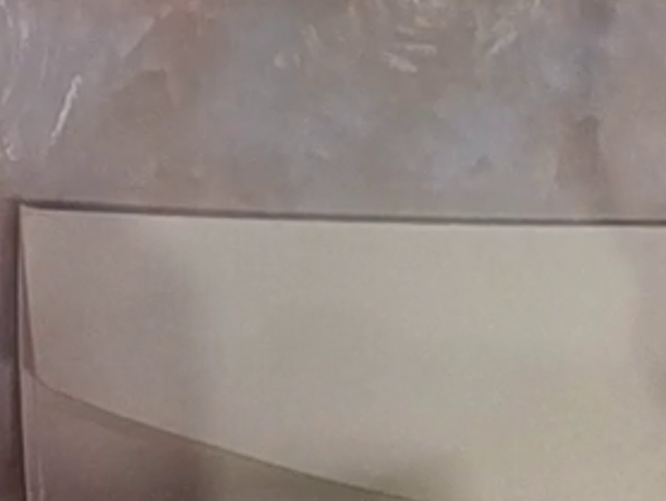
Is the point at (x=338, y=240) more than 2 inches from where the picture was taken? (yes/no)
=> Yes.
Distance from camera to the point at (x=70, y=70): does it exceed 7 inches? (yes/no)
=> No.
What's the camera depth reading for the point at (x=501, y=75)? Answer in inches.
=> 4.4
